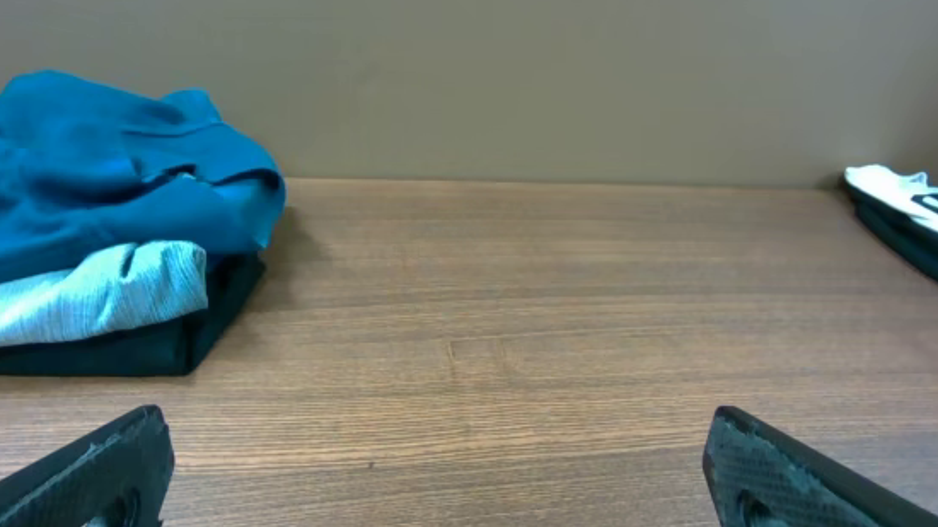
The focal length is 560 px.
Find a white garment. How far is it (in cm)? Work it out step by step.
Location: (137, 285)
Edges: (44, 275), (58, 342)
Size in the image = √((58 - 44)² + (342 - 275)²) = 68 px
True size ≈ 3.8 cm
Depth = focal length · true size / size in the image = 560 · 3.8 / 68 = 31.3 cm
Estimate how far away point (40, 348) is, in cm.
31.6
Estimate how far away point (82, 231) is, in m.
0.316
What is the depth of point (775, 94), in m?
0.640
